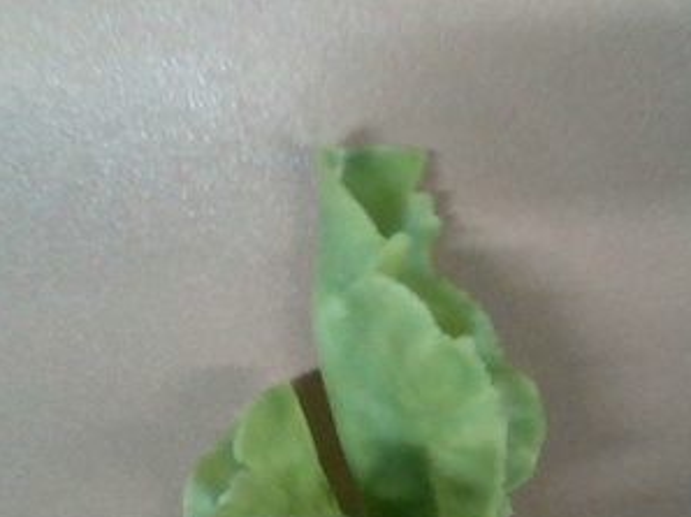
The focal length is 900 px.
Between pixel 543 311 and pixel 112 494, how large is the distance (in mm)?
91

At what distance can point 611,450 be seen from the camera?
0.161 metres

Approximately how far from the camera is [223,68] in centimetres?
16.2

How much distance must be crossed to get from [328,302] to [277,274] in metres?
0.019

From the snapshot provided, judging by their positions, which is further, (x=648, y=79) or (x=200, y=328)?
(x=200, y=328)

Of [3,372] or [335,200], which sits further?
[3,372]

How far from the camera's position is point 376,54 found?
0.157m

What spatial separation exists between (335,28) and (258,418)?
0.068 meters

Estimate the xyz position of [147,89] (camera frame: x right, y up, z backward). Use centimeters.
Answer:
(-3.4, 2.9, -16.4)

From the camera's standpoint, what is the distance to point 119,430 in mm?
176

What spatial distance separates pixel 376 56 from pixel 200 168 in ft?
0.121

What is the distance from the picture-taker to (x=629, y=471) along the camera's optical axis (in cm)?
16.2

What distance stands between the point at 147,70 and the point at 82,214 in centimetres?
2.9

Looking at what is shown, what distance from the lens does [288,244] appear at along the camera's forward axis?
6.49 inches

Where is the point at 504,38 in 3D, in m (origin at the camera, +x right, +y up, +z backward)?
(0.027, 0.037, -0.153)

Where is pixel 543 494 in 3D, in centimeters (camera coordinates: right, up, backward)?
(3.8, -4.5, -16.5)

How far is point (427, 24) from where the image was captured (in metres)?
0.155

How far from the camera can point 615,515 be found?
16.3 cm

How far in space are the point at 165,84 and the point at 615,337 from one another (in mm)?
91

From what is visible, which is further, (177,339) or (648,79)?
(177,339)

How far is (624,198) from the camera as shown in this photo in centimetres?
15.4
